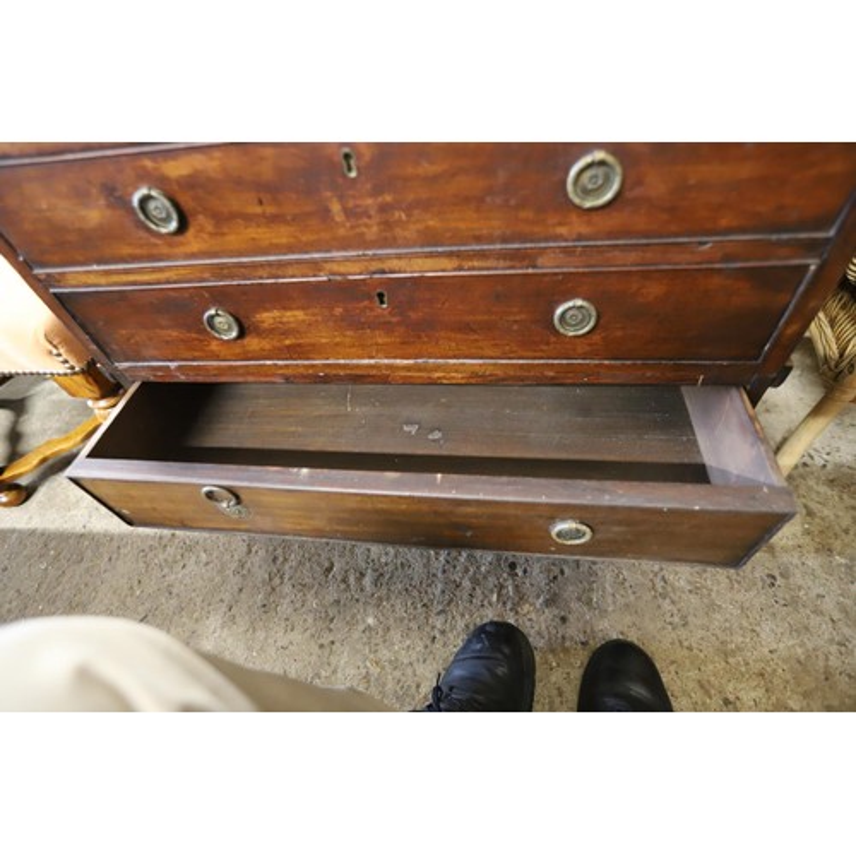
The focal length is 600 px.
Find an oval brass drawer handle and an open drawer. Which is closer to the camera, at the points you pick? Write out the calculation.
Oval brass drawer handle: at (594, 180), depth ≈ 49.2 cm
Open drawer: at (449, 466), depth ≈ 74.1 cm
Depths: 49.2 < 74.1
Closer: oval brass drawer handle
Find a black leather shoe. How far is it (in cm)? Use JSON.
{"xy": [488, 673], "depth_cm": 72.8}
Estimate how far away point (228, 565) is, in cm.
91.4
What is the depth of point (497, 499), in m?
0.566
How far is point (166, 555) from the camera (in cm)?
93.8
